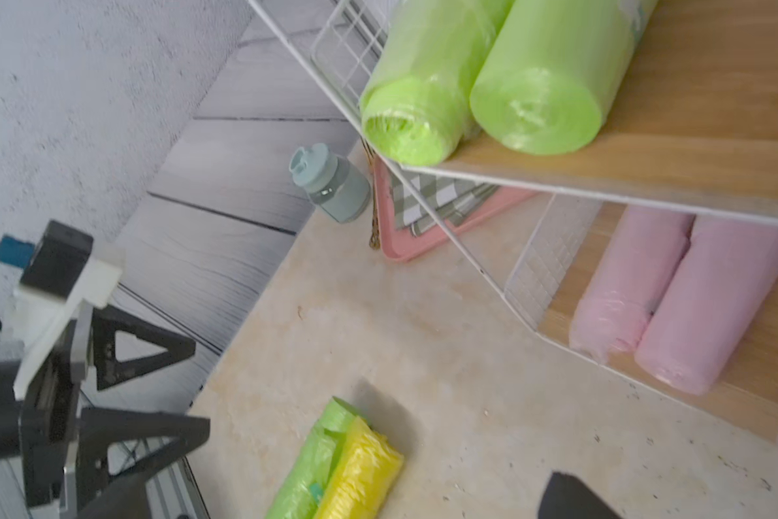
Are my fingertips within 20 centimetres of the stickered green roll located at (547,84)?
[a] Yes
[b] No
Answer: a
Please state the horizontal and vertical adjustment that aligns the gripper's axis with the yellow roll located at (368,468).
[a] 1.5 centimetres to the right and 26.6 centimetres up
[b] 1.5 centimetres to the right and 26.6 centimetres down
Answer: b
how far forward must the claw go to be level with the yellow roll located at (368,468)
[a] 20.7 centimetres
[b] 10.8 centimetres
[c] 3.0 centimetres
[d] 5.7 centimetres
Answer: a
